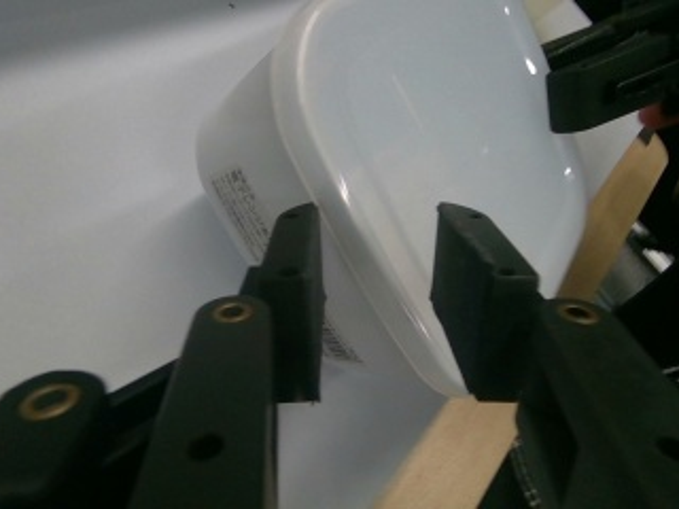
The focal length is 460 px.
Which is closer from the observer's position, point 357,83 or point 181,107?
point 357,83

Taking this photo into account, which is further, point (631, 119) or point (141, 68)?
point (631, 119)

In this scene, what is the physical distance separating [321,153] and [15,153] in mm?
114

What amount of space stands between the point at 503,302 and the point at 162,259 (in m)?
0.123

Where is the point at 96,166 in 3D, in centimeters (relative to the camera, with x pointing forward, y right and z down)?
(16.2, -8.5, -3.1)

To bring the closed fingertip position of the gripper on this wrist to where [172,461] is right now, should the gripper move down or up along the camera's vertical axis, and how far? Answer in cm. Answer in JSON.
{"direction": "down", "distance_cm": 1.8}

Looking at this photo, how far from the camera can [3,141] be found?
0.495 feet

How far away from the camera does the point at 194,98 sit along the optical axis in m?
0.193

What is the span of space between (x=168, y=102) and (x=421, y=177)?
0.116 m

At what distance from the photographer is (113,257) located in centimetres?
15.3

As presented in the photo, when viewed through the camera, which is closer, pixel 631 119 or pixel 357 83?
pixel 357 83

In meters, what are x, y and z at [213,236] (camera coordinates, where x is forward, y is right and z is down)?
(0.172, -0.047, -0.007)

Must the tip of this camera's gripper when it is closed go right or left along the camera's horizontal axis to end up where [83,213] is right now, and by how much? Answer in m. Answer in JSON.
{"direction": "left", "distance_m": 0.097}

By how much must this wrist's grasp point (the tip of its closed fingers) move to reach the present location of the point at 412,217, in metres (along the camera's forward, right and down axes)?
(0.006, 0.007, -0.011)

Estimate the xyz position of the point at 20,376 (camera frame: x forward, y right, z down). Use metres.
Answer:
(0.128, -0.088, 0.034)

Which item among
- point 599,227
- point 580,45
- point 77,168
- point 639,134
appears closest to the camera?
point 77,168

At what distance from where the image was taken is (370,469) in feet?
0.536

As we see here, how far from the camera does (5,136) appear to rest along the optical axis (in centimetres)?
15.1

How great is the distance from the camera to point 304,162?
10.3 cm

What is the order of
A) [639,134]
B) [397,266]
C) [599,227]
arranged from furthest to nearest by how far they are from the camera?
[639,134] > [599,227] > [397,266]

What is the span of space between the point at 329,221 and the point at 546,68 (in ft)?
0.414

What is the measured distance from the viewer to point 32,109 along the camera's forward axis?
159mm

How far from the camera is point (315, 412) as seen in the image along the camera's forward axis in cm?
16.3

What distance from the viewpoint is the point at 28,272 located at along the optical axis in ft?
0.456

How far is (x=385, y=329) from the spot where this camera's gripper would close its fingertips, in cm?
1.8

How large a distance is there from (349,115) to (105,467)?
0.280 feet

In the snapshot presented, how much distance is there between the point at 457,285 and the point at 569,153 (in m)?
0.129
